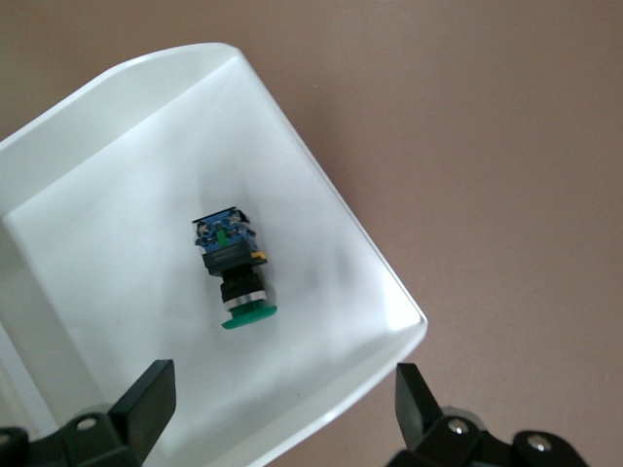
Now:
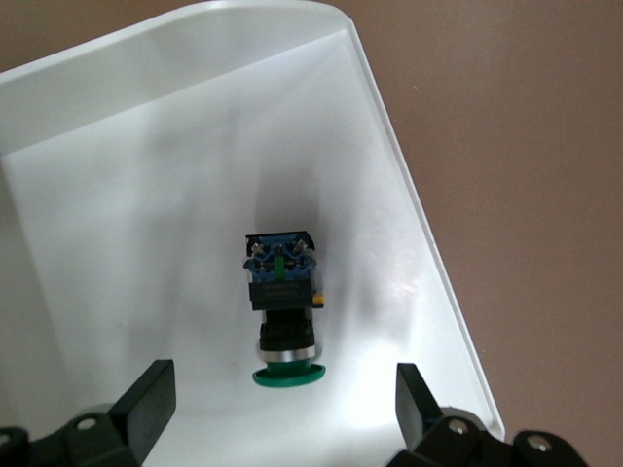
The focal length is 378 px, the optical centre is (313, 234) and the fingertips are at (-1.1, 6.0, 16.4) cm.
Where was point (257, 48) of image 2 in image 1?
[169, 89]
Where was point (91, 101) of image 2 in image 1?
[60, 157]
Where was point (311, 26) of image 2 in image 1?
[206, 62]
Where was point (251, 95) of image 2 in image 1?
[177, 124]
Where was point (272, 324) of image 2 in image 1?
[226, 280]
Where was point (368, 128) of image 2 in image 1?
[270, 124]
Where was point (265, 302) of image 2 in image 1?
[217, 265]
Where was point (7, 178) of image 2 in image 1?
[10, 231]
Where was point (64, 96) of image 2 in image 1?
[40, 157]
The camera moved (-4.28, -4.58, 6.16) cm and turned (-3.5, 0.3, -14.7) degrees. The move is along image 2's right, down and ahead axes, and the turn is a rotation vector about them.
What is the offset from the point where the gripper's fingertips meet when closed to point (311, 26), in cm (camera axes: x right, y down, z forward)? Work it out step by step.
In image 1: (206, 62)
Lens distortion: small
With the camera's turn undone = (206, 62) rotated by (3.5, -0.3, 14.7) degrees = (252, 10)
Parallax in x = 252 - 311 = -59 px
Pixels from centre = 252 - 313 = -61 px
Depth = (focal length * move right - pixels from centre * move ahead) / parallax = (378 * (-4.28) - (-61) * 6.16) / (-59) = (-1617.84 - (-375.76)) / (-59) = -1242.08 / (-59) = 21.1 cm
Right of the camera ~ -0.2 cm
Down from the camera ~ -11.8 cm
Offset = (right, down, depth) - fingertips = (-0.2, -11.8, 21.1) - (-1.1, 6.0, 16.4) = (0.9, -17.8, 4.7) cm
Between the fingers? no
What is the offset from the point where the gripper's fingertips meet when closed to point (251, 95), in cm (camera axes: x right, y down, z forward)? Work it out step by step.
In image 1: (177, 124)
Lens distortion: small
With the camera's turn undone = (177, 124) rotated by (3.5, -0.3, 14.7) degrees = (208, 66)
Parallax in x = 208 - 251 = -43 px
Pixels from centre = 208 - 313 = -105 px
Depth = (focal length * move right - pixels from centre * move ahead) / parallax = (378 * (-4.28) - (-105) * 6.16) / (-43) = (-1617.84 - (-646.8)) / (-43) = -971.04 / (-43) = 22.6 cm
Right of the camera = (x - centre x) * depth / focal length = (251 - 313) * 22.6 / 378 = -3.7 cm
Down from the camera = (y - centre y) * depth / focal length = (95 - 234) * 22.6 / 378 = -8.3 cm
Offset = (right, down, depth) - fingertips = (-3.7, -8.3, 22.6) - (-1.1, 6.0, 16.4) = (-2.6, -14.3, 6.2) cm
Between the fingers? no
